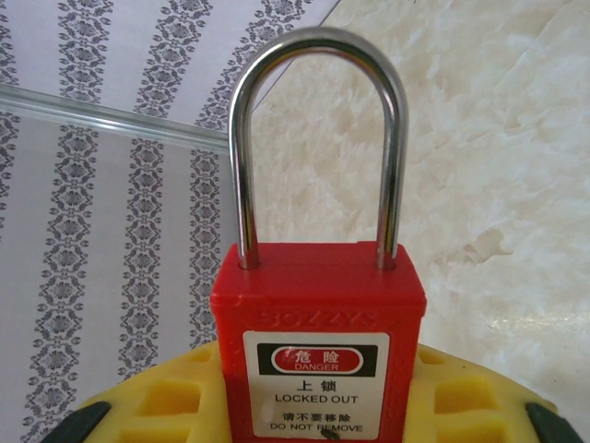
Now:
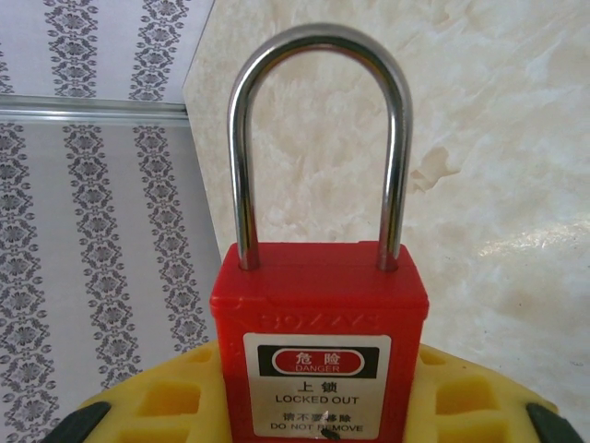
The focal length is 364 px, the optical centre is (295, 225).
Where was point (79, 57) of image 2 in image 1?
[165, 84]
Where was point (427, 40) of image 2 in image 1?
[497, 139]
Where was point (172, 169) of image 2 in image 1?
[219, 193]
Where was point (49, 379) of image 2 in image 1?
[72, 371]
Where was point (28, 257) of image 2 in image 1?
[78, 251]
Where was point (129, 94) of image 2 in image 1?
[196, 120]
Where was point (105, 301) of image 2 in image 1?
[136, 305]
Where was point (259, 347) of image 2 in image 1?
moved
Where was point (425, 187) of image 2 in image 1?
[476, 261]
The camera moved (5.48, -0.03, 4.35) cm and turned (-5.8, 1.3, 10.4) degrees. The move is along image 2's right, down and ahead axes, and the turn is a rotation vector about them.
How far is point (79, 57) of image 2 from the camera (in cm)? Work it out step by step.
In image 1: (165, 84)
Lens distortion: small
With the camera's turn undone = (165, 84) rotated by (5.8, -1.3, -10.4) degrees = (122, 67)
Shift in x = 122 − 79 = 43 px
Pixels from centre = 122 − 295 = -173 px
Depth = (focal length × move right − pixels from centre × move ahead) / shift = (364 × 5.48 − (-173) × 4.35) / 43 = (1994.72 − (-752.55)) / 43 = 2747.27 / 43 = 63.9 cm
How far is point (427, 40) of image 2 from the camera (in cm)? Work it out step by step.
In image 1: (497, 139)
Lens distortion: small
With the camera's turn undone = (497, 139) rotated by (5.8, -1.3, -10.4) degrees = (471, 65)
Shift in x = 471 − 427 = 44 px
Pixels from centre = 471 − 295 = 176 px
Depth = (focal length × move right − pixels from centre × move ahead) / shift = (364 × 5.48 − 176 × 4.35) / 44 = (1994.72 − 765.6) / 44 = 1229.12 / 44 = 27.9 cm
